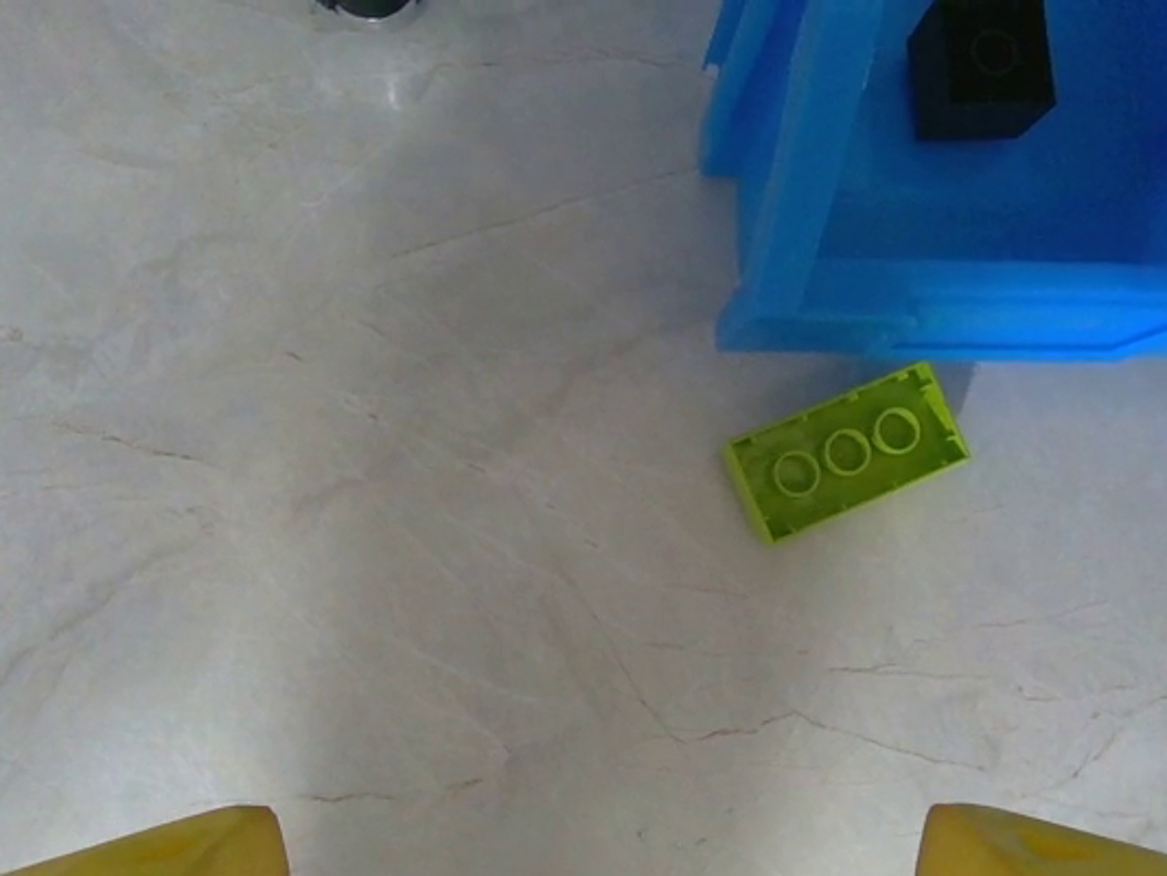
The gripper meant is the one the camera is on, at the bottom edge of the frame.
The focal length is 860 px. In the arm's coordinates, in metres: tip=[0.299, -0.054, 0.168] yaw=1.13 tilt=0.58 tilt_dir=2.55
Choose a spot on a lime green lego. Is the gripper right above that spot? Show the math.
Lime green lego: at (876, 439)
Spot straight below the gripper: (544, 716)
Gap right in the image ≈ 0.093 m
Gap up in the image ≈ 0.076 m
Image right, in the arm's axes = (cos(yaw), sin(yaw)) = (cos(1.13), sin(1.13)) = (0.427, 0.904)
Image up, in the arm's axes = (-sin(yaw), cos(yaw)) = (-0.904, 0.427)
Move = gap right × image right + gap up × image up = 0.093 × (0.427, 0.904) + 0.076 × (-0.904, 0.427) = (-0.029, 0.117) m
Goal = tip + move = (0.299, -0.054) + (-0.029, 0.117) = (0.270, 0.063) m
Length of the move = √((-0.029)² + 0.117²) = 0.121 m
Lined up (within 0.02 m)? 0.121 ≥ 0.02, so no
